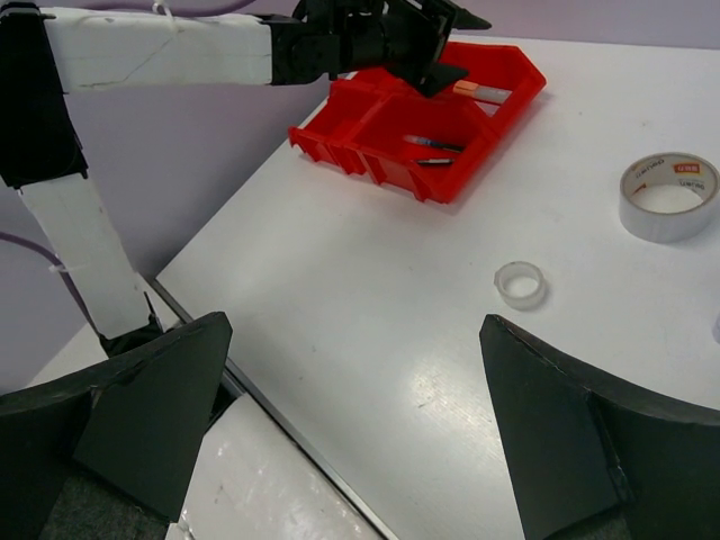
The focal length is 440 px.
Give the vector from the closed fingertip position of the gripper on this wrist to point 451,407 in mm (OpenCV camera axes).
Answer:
(89, 125, 300)

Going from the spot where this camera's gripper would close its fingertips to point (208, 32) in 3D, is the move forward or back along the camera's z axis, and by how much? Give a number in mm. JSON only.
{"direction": "forward", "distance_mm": 226}

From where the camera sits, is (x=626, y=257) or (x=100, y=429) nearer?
(x=100, y=429)

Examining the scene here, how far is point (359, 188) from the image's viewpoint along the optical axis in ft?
2.273

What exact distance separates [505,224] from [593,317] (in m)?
0.158

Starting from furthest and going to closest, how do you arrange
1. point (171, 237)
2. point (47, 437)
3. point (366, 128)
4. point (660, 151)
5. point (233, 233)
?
point (171, 237), point (233, 233), point (366, 128), point (660, 151), point (47, 437)

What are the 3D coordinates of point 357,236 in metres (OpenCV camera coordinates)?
(-0.018, -0.043, 0.638)

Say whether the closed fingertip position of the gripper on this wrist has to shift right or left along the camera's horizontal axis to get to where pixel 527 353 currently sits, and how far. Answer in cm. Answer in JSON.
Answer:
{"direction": "right", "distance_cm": 4.3}

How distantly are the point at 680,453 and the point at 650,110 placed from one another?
629mm

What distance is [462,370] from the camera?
466 millimetres

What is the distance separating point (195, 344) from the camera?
4.78 inches

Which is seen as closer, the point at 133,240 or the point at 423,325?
the point at 423,325

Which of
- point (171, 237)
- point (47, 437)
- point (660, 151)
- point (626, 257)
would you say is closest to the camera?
point (47, 437)

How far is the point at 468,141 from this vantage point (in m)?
0.617

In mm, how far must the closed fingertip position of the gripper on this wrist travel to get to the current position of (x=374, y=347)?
384

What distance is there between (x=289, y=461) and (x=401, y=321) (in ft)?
0.659

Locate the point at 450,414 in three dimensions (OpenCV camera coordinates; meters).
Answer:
(0.082, 0.150, 0.447)

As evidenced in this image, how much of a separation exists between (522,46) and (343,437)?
2.178 ft

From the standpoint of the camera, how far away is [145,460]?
9.6 cm

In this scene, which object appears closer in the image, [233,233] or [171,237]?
[233,233]

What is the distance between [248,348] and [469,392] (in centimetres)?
31.2

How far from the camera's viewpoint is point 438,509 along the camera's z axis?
0.404 metres

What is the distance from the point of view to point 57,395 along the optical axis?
77mm

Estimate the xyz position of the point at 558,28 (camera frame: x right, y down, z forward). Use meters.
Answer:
(0.294, -0.372, 0.682)

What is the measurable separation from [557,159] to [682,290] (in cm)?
22.6

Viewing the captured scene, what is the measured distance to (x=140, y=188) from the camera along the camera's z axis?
755 millimetres

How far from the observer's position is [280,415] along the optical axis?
1.746 feet
